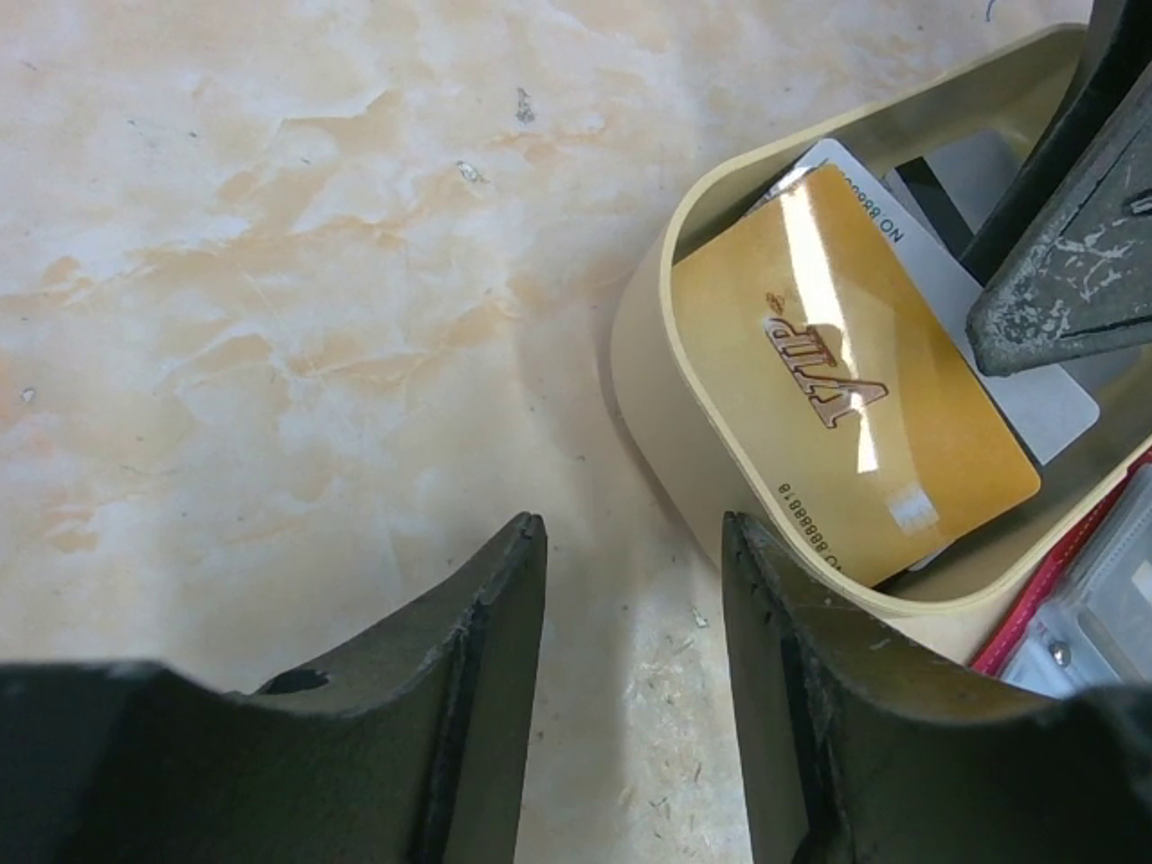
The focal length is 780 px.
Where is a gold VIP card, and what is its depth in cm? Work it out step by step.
Location: (845, 391)
Endpoints: (731, 227), (939, 547)
Size in pixels = √((939 - 731)² + (547 - 227)²) = 382 px
True size ≈ 8.4 cm
Depth = focal length × true size / size in pixels = 780 × 8.4 / 382 = 17.2 cm
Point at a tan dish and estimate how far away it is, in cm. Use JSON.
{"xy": [1003, 94], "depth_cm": 23.0}
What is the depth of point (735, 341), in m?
0.175
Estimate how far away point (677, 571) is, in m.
0.176
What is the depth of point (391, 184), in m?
0.180
